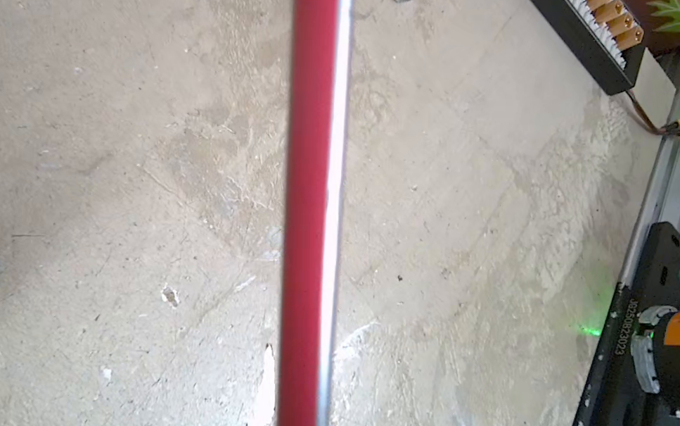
> How far do you reckon the spot at pixel (370,143) is from the red pencil at (316,141) (m)?
Approximately 0.228 m
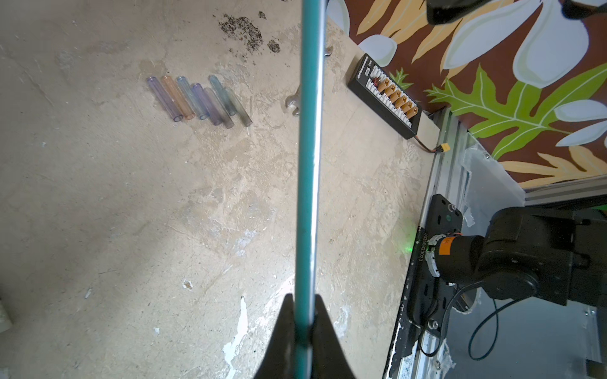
> How far do you reckon the black connector board at (388,92) is from the teal pencil at (309,163) (m)?
Approximately 0.351 m
